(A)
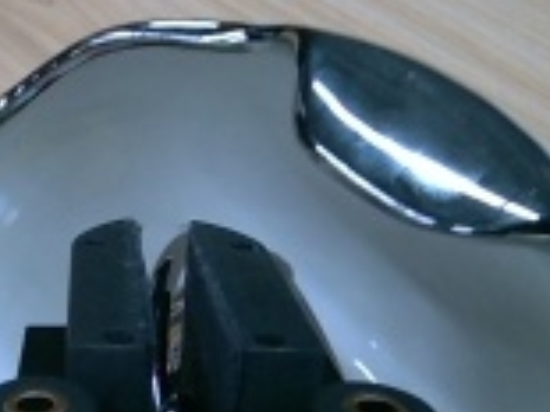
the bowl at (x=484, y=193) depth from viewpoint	11 cm.
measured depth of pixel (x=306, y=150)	11 cm.
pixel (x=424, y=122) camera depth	11 cm.
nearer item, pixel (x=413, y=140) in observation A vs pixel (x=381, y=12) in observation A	Pixel (x=413, y=140) in observation A.
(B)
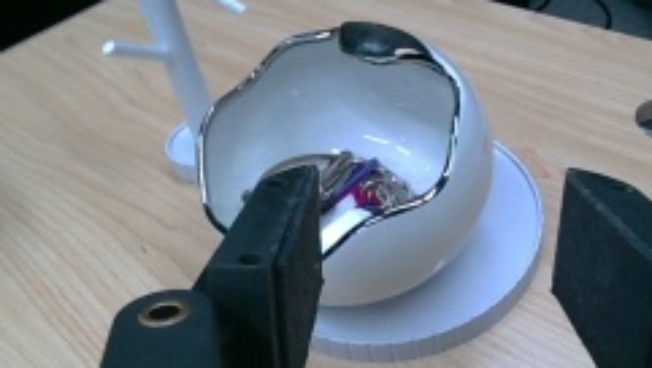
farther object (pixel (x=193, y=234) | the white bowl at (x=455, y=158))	Pixel (x=193, y=234).
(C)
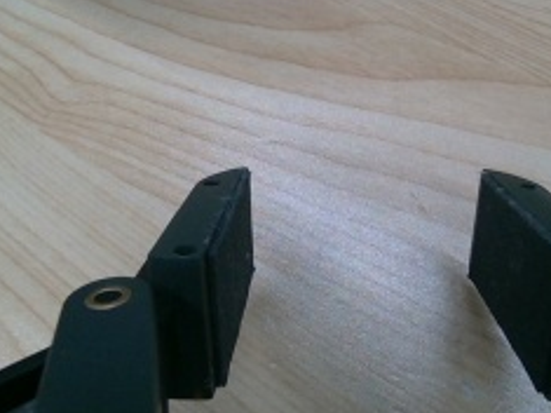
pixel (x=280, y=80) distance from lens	15 cm.
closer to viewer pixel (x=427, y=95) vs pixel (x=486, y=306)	Pixel (x=486, y=306).
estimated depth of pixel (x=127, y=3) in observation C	17 cm.
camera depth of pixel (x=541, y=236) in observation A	11 cm.
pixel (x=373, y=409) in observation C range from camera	10 cm.
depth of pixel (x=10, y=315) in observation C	12 cm.
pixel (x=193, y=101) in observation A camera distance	15 cm.
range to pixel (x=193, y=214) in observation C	8 cm.
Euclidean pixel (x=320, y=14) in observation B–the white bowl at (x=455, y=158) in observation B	35 cm.
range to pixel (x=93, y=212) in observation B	39 cm.
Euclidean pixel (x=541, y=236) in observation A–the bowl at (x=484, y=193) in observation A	1 cm.
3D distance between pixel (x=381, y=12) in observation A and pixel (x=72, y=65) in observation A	20 cm.
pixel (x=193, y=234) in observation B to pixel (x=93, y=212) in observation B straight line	8 cm.
